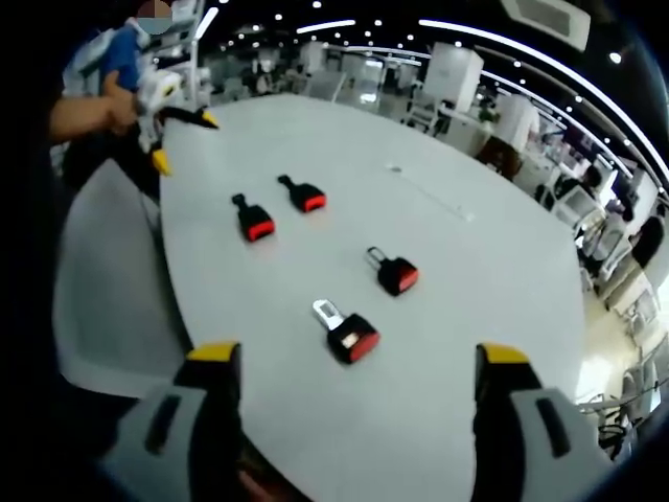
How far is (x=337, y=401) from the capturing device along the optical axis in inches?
8.19

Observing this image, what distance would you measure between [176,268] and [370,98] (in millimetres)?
5014

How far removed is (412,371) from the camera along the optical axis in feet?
0.79

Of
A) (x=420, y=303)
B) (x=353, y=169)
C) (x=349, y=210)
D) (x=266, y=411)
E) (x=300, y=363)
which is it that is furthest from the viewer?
(x=353, y=169)

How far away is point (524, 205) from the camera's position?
2.310 ft

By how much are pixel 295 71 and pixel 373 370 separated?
5.63 metres

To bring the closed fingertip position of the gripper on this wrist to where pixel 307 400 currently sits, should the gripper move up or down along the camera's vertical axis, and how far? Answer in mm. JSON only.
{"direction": "down", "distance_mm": 103}

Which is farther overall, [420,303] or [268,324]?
[420,303]

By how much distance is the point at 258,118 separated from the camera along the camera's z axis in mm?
916

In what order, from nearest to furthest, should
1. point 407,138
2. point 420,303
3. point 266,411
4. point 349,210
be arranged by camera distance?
point 266,411
point 420,303
point 349,210
point 407,138

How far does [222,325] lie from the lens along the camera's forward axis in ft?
0.81

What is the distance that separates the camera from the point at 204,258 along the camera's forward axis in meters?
0.31

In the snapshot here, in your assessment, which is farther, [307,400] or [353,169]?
[353,169]

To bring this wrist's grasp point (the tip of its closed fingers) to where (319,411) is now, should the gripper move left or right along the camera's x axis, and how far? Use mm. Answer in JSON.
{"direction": "left", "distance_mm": 32}

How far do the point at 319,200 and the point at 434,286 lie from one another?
26.1 cm

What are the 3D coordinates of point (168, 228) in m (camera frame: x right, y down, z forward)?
(-0.356, -0.048, 0.342)

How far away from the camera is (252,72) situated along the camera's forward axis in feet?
11.19

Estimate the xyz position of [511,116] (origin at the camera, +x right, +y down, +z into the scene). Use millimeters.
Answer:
(1963, -1593, 1649)

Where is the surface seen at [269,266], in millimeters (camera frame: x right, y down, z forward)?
(-115, 21, 324)

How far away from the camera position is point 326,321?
0.28 m

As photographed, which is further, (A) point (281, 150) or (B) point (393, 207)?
(A) point (281, 150)

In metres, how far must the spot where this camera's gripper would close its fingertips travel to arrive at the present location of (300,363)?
0.14

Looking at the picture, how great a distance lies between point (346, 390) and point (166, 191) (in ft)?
1.97

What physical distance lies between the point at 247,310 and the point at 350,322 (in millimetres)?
138

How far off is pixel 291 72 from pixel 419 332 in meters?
5.58

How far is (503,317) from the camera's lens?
1.028 ft

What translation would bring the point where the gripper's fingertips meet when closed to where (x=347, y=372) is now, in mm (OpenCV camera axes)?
(0, 81, 108)
